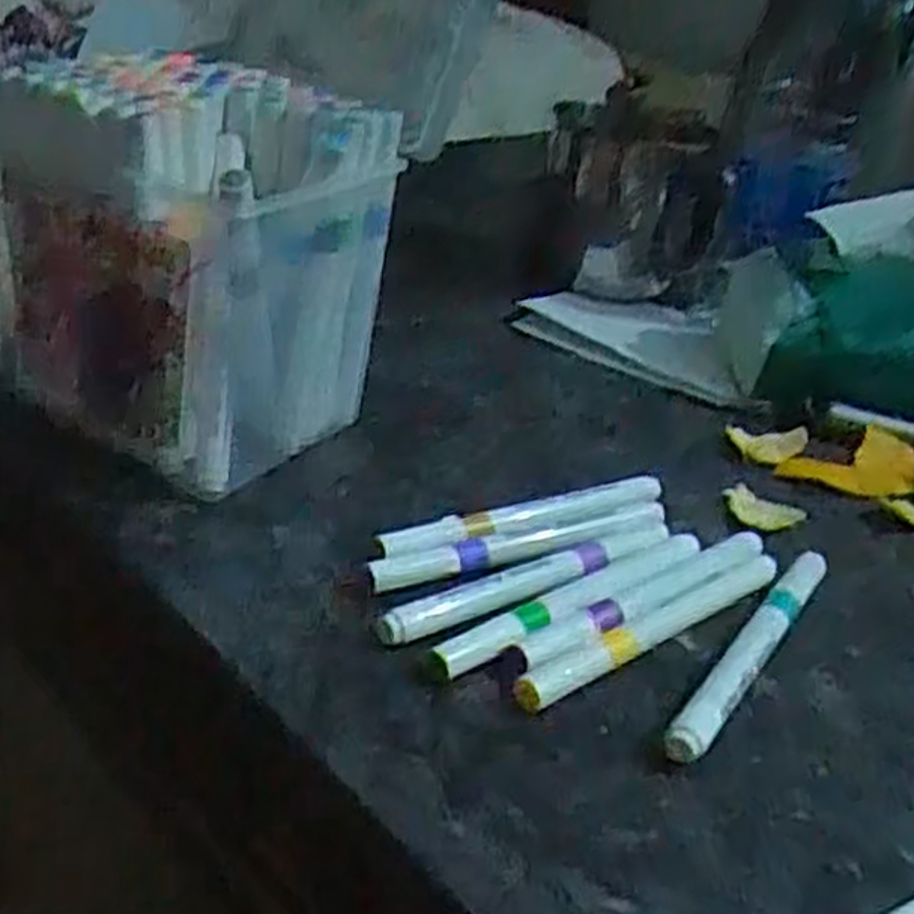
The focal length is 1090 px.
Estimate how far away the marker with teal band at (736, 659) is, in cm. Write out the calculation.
Edges: (824, 557), (670, 761)
True size ~ 8.9 cm
Size in pixels = sqrt((824 - 670)**2 + (761 - 557)**2) = 256 px
Depth = focal length * true size / size in pixels = 1090 * 8.9 / 256 = 37.9 cm
